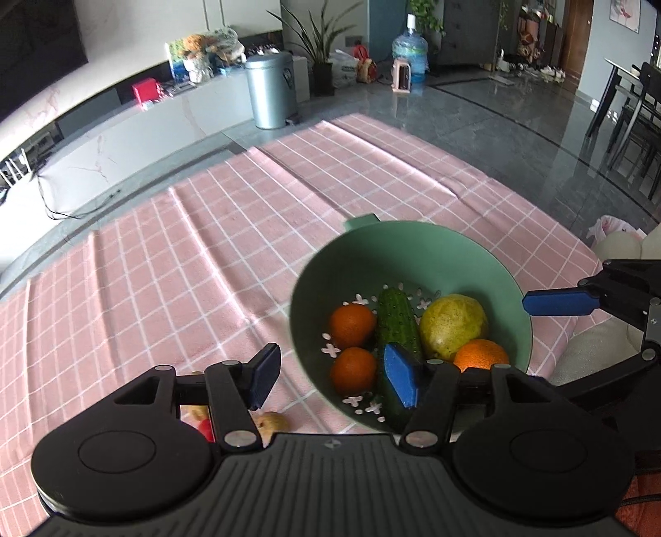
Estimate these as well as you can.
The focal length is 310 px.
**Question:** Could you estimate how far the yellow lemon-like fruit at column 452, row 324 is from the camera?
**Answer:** 24.0cm

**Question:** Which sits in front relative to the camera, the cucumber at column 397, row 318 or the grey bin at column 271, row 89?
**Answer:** The cucumber

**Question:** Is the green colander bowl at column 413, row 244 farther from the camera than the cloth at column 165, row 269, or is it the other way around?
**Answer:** The cloth

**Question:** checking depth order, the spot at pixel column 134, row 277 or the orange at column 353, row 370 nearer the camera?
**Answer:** The orange at column 353, row 370

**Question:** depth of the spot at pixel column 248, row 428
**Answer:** 6.5cm

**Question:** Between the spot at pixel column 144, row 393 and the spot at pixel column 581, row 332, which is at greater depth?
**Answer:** The spot at pixel column 581, row 332

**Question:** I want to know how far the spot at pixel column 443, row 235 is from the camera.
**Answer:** 28.1cm

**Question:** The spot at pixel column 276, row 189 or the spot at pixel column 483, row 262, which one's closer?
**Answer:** The spot at pixel column 483, row 262

